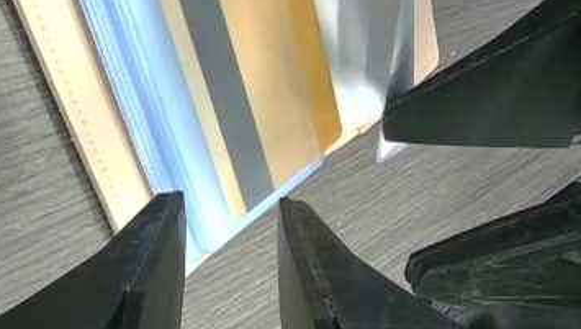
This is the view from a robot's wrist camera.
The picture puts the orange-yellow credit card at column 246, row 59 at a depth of 0.207 m.
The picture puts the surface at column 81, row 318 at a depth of 0.081 m.
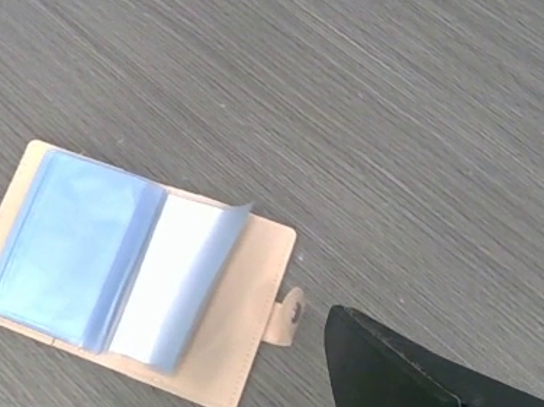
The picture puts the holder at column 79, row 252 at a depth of 0.322 m.
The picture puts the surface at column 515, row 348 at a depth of 0.338 m.
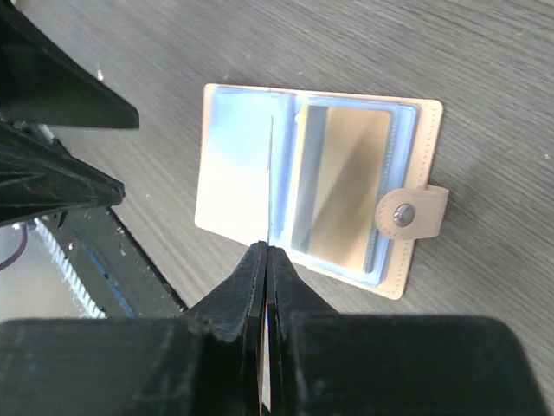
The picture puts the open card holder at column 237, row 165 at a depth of 0.248 m.
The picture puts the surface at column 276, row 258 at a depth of 0.124 m.
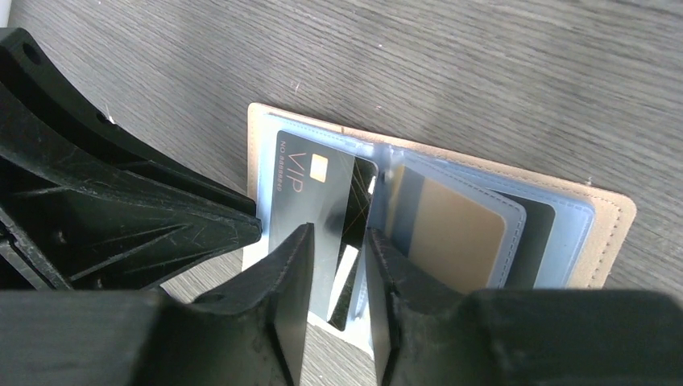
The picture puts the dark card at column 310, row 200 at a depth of 0.161 m.
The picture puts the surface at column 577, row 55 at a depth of 0.103 m.
